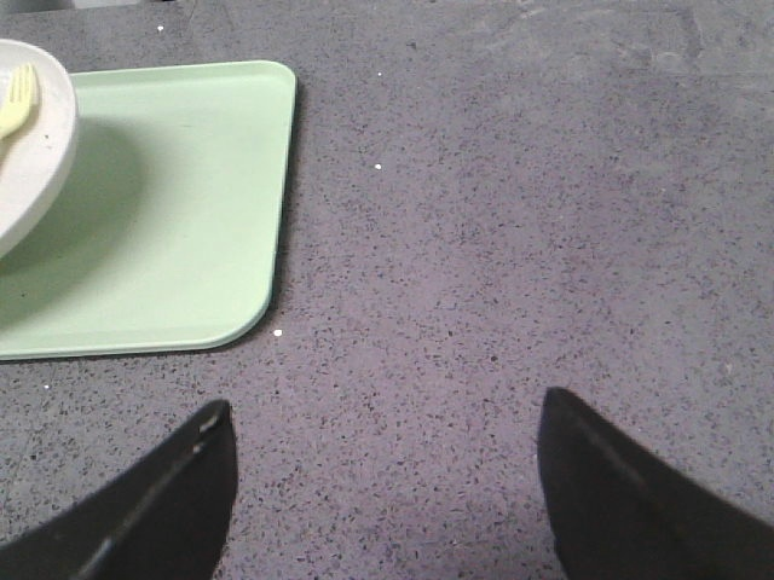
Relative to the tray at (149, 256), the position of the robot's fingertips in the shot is lower.
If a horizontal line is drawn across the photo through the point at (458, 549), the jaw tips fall above it.
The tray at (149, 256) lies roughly 294 millimetres from the fingertips.
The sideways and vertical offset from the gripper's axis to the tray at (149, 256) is 149 millimetres left and 47 millimetres down.
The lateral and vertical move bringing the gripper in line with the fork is 235 millimetres left and 49 millimetres up.
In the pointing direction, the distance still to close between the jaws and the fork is 301 millimetres.
